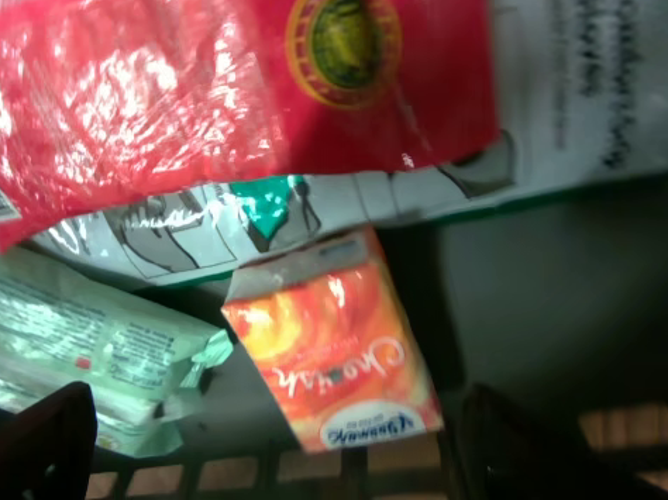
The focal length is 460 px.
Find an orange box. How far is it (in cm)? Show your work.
Pixel: (314, 311)
Edges: (264, 377), (408, 323)
Apparent span = sqrt((408 - 264)^2 + (377 - 323)^2) = 154 px
Actual span ≈ 4.9 cm
Depth = focal length * actual span / apparent span = 460 * 4.9 / 154 = 14.6 cm
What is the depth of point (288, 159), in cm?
11.3
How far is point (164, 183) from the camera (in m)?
0.12
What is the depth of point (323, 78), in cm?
10.3
